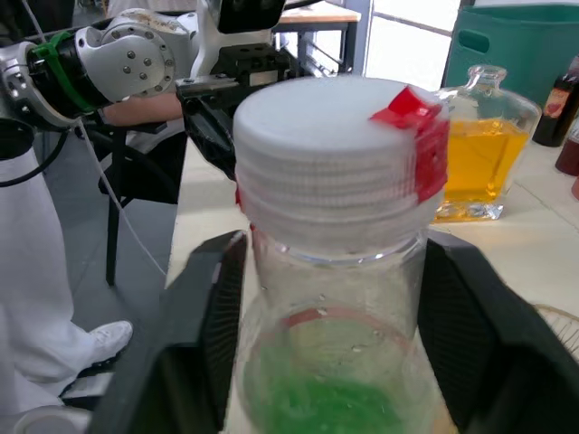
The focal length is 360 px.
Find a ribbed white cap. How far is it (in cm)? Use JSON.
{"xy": [327, 174], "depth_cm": 5.9}
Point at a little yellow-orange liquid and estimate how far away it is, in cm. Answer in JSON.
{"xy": [495, 154], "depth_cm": 31.8}
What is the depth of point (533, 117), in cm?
30.8
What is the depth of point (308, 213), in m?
0.06
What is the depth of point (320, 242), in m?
0.07
